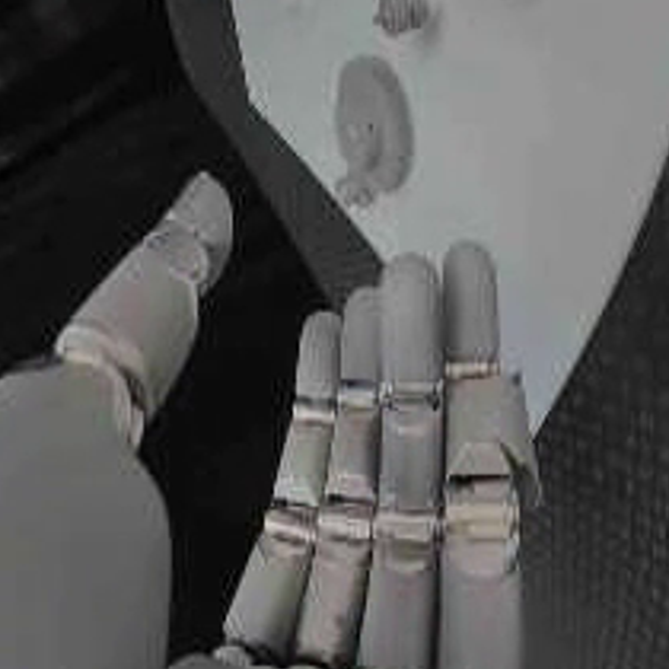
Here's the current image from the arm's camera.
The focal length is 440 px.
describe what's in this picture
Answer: A grey robotic hand with jointed fingers reaches toward a pale flat surface with a grey oval item and a small ridged item on it, against dark surroundings.
How far does the board at (546,189) sit from the point at (597,390)? Answer in a sentence.
Answer: I get 2.5 inches.
Estimate how far from the lens the point at (20,132) is. Tell me briefly.
Answer: Close to 42.3 inches.
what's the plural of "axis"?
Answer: axes
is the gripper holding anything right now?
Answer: No, it doesn't appear to be holding anything.
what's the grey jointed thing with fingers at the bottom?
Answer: a robotic hand
